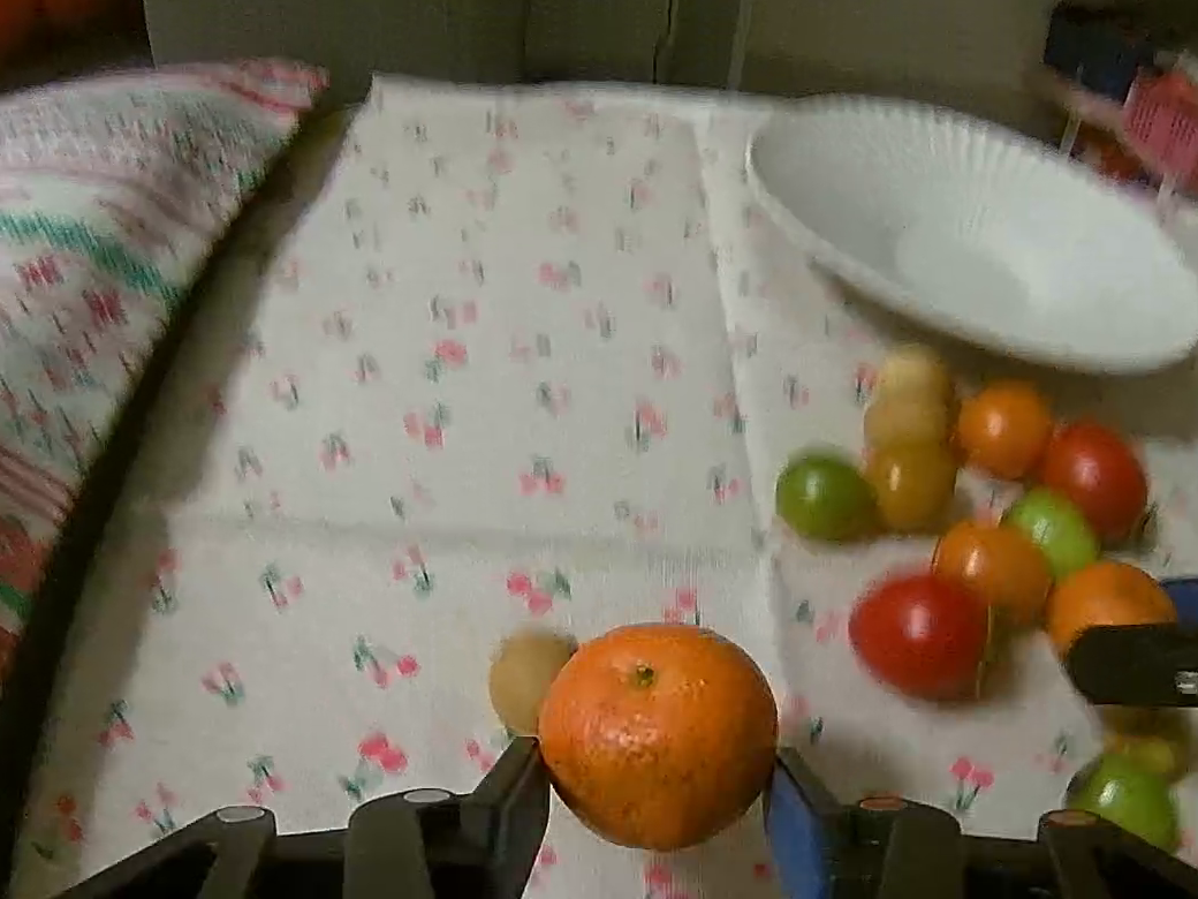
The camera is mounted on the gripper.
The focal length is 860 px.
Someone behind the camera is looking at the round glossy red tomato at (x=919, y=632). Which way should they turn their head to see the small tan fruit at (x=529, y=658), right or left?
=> left
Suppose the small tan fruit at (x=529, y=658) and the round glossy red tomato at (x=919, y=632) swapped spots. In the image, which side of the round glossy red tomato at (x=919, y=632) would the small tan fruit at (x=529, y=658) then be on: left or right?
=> right
